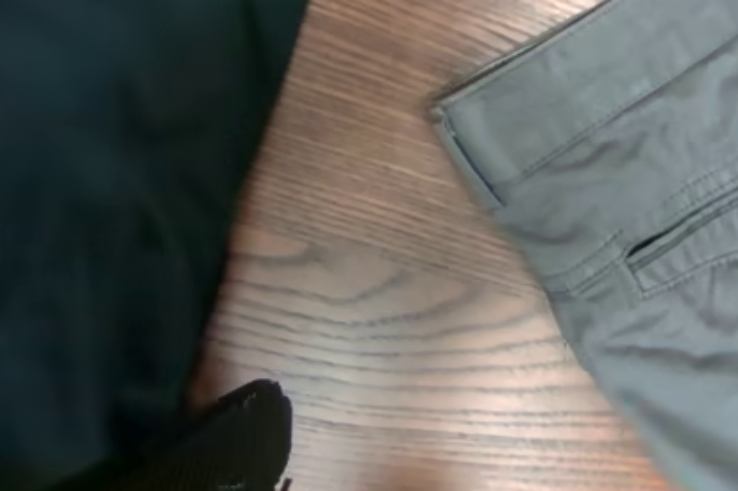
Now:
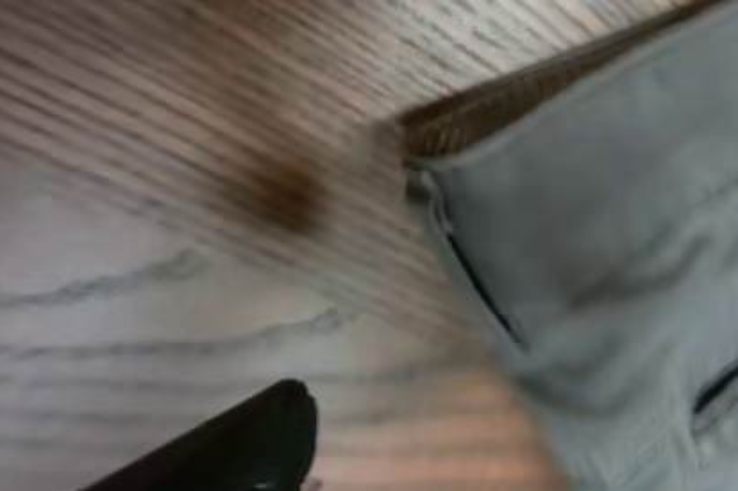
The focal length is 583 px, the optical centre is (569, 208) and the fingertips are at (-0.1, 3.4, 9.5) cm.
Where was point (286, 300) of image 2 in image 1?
[447, 287]
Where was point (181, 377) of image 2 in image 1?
[411, 330]
